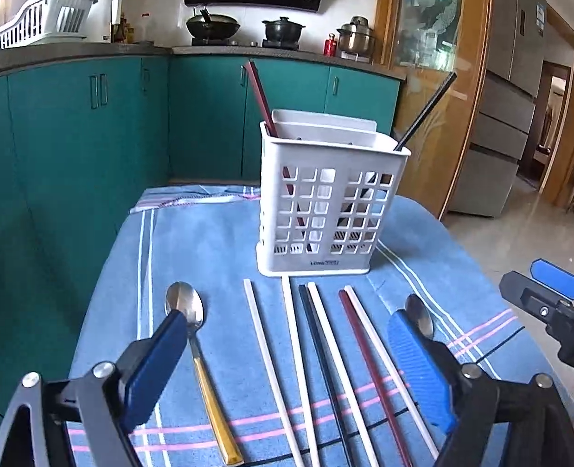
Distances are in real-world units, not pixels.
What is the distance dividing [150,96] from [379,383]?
1288 mm

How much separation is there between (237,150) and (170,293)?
1.361 meters

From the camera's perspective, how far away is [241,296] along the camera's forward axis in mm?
288

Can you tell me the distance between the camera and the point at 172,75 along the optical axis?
122.0cm

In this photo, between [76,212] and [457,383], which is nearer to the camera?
[457,383]

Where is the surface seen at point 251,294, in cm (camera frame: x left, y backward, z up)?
(3.7, -28.9, -6.3)

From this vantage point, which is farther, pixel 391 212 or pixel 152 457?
pixel 391 212

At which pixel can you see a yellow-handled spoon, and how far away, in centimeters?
(199, 358), 21.4 centimeters

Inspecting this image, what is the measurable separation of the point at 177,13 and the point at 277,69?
3.040 ft

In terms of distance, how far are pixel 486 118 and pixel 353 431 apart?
6.006 ft

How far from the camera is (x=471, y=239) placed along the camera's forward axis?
146.5 cm

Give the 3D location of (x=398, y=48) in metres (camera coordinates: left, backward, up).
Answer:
(-0.701, -1.421, 1.167)

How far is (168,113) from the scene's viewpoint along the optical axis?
132.1cm

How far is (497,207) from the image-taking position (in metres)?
1.684

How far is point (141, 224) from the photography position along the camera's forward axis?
1.195 feet

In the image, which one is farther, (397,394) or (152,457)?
(397,394)

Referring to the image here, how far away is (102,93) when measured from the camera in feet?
2.115

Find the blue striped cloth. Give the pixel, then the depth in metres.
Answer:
(176,228), 0.369 metres

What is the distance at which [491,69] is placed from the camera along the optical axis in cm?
113.5

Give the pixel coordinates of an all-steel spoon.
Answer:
(419, 314)

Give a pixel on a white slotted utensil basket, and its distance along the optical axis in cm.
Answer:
[329, 200], 27.2 cm
